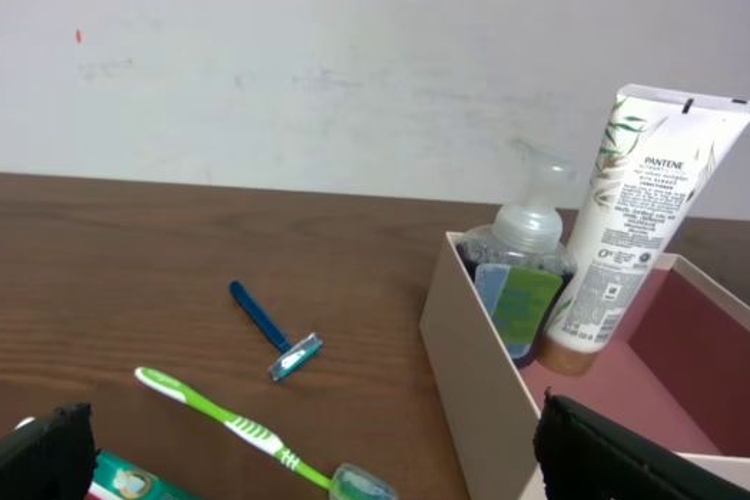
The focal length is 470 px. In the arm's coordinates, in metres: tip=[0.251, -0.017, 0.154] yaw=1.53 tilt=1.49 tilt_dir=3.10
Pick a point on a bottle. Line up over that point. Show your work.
Bottle: at (521, 265)
Going straight down, the gripper lands: below the picture
Error right in the picture: about 0.149 m
Error up in the picture: about 0.196 m
Picture right, in the arm's axes = (cos(yaw), sin(yaw)) = (cos(1.53), sin(1.53)) = (0.041, 0.999)
Picture up, in the arm's axes = (-sin(yaw), cos(yaw)) = (-0.999, 0.041)
Move = error right * picture right + error up * picture up = 0.149 * (0.041, 0.999) + 0.196 * (-0.999, 0.041) = (-0.190, 0.157) m
Target = tip + move = (0.251, -0.017) + (-0.190, 0.157) = (0.061, 0.140) m
Length of the move = sqrt((-0.190)^2 + 0.157^2) = 0.246 m
Lined up already (within 0.02 m)? 0.246 >= 0.02, so no
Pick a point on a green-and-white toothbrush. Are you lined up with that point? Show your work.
Green-and-white toothbrush: at (362, 484)
Going straight down, the gripper lands: below the picture
Error right in the picture: about 0.048 m
Error up in the picture: about 0.084 m
Picture right, in the arm's axes = (cos(yaw), sin(yaw)) = (cos(1.53), sin(1.53)) = (0.041, 0.999)
Picture up, in the arm's axes = (-sin(yaw), cos(yaw)) = (-0.999, 0.041)
Move = error right * picture right + error up * picture up = 0.048 * (0.041, 0.999) + 0.084 * (-0.999, 0.041) = (-0.082, 0.051) m
Target = tip + move = (0.251, -0.017) + (-0.082, 0.051) = (0.169, 0.034) m
Length of the move = sqrt((-0.082)^2 + 0.051^2) = 0.097 m
Lined up (within 0.02 m)? 0.097 >= 0.02, so no
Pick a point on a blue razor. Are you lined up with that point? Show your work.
Blue razor: at (295, 353)
Going straight down, the gripper lands: below the picture
Error right in the picture: about 0.009 m
Error up in the picture: about 0.189 m
Picture right, in the arm's axes = (cos(yaw), sin(yaw)) = (cos(1.53), sin(1.53)) = (0.041, 0.999)
Picture up, in the arm's axes = (-sin(yaw), cos(yaw)) = (-0.999, 0.041)
Move = error right * picture right + error up * picture up = 0.009 * (0.041, 0.999) + 0.189 * (-0.999, 0.041) = (-0.188, 0.017) m
Target = tip + move = (0.251, -0.017) + (-0.188, 0.017) = (0.063, 0.000) m
Length of the move = sqrt((-0.188)^2 + 0.017^2) = 0.189 m
Lined up (within 0.02 m)? 0.189 >= 0.02, so no
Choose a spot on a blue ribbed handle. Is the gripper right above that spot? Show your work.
Blue ribbed handle: at (261, 317)
Going straight down, the gripper lands: below the picture
Error right in the picture: about -0.018 m
Error up in the picture: about 0.232 m
Picture right, in the arm's axes = (cos(yaw), sin(yaw)) = (cos(1.53), sin(1.53)) = (0.041, 0.999)
Picture up, in the arm's axes = (-sin(yaw), cos(yaw)) = (-0.999, 0.041)
Move = error right * picture right + error up * picture up = -0.018 * (0.041, 0.999) + 0.232 * (-0.999, 0.041) = (-0.233, -0.008) m
Target = tip + move = (0.251, -0.017) + (-0.233, -0.008) = (0.018, -0.025) m
Length of the move = sqrt((-0.233)^2 + (-0.008)^2) = 0.233 m
Lined up (within 0.02 m)? 0.233 >= 0.02, so no
